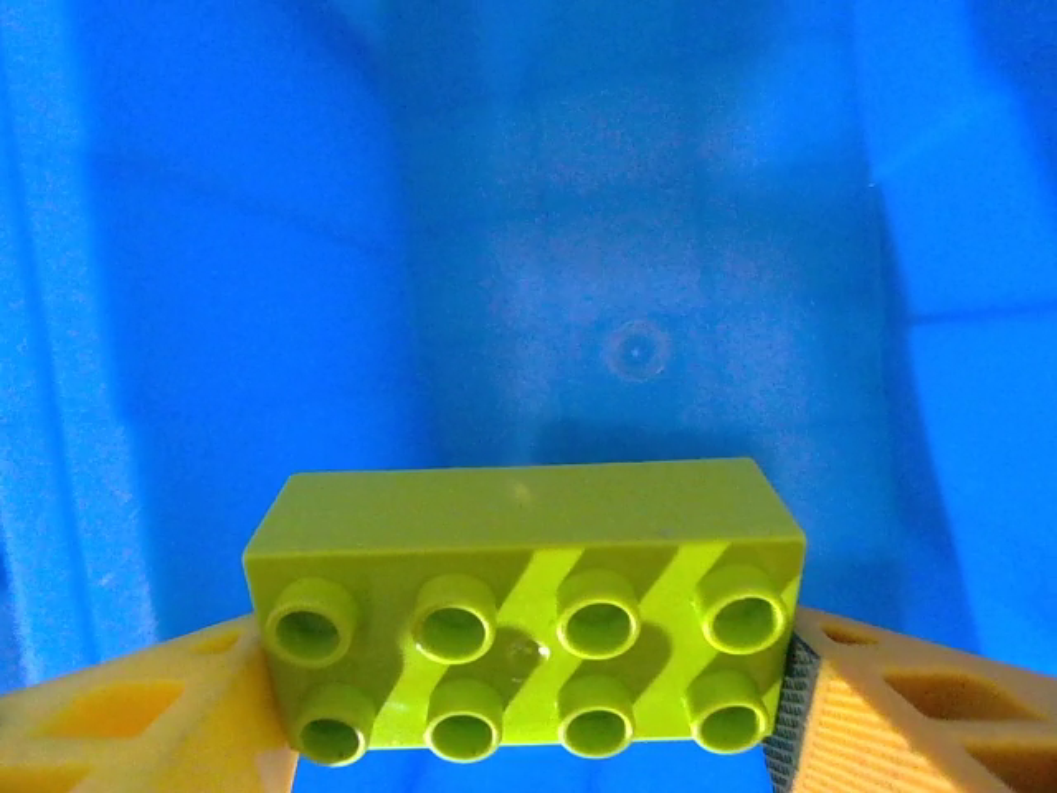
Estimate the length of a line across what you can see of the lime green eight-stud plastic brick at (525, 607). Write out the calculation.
Real size ≈ 3.5 cm
Endpoints: (521, 468), (530, 744)
Apparent size = sqrt((530 - 521)^2 + (744 - 468)^2) = 276 px
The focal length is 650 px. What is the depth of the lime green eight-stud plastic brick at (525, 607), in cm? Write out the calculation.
Distance = focal length * real size / apparent size = 650 * 3.5 / 276 = 8.2 cm
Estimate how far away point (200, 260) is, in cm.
10.9
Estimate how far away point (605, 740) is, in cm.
8.1
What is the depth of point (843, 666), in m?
0.071
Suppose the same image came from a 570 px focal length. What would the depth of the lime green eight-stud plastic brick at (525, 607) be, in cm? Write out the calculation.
Distance = focal length * real size / apparent size = 570 * 3.5 / 276 = 7.2 cm
